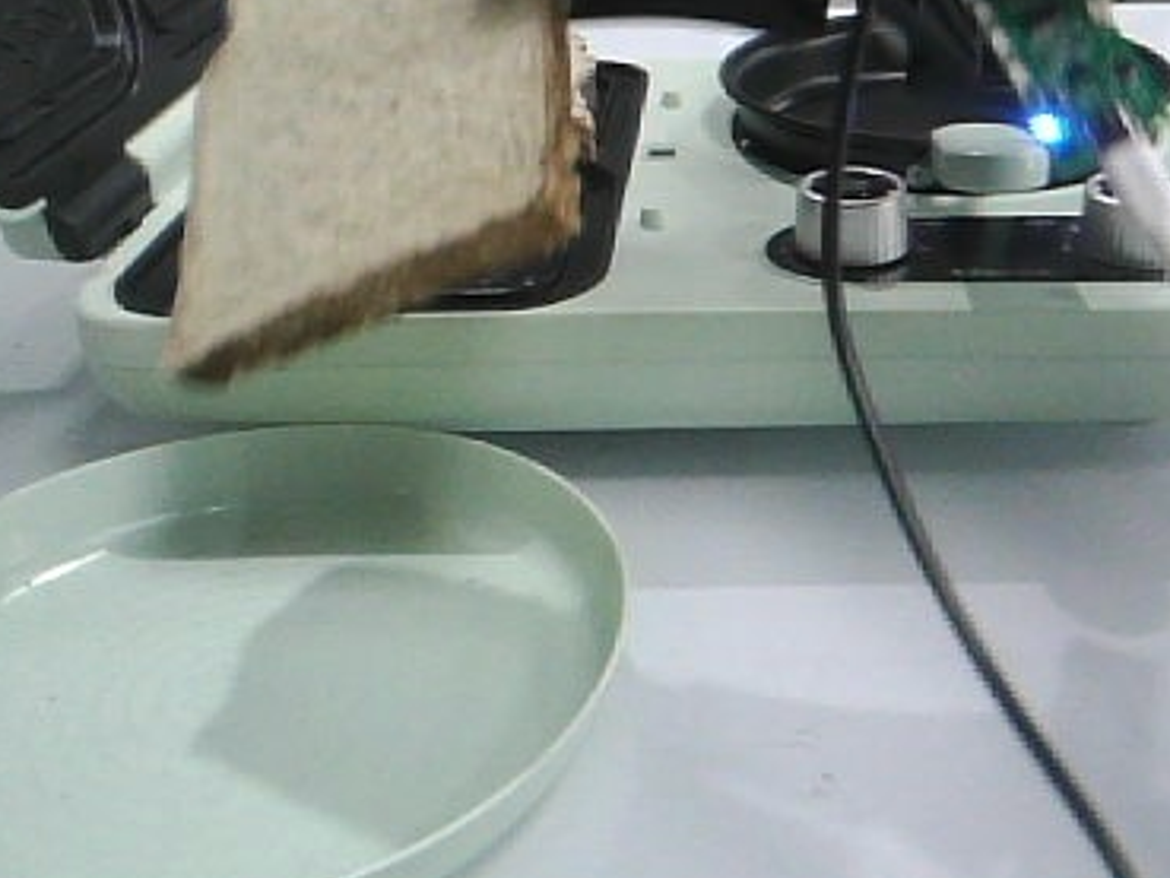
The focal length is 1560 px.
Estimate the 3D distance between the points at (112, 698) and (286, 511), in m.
0.09
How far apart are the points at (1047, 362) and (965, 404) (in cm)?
2.6
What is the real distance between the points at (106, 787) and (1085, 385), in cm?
26.0
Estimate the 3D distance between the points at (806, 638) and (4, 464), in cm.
25.8
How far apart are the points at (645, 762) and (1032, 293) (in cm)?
16.8
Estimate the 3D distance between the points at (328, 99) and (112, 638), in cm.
14.1
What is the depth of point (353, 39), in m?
0.38
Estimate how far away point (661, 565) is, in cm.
42.3
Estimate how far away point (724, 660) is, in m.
0.38
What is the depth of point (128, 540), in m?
0.42
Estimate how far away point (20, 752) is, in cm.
33.8
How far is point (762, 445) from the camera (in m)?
0.48
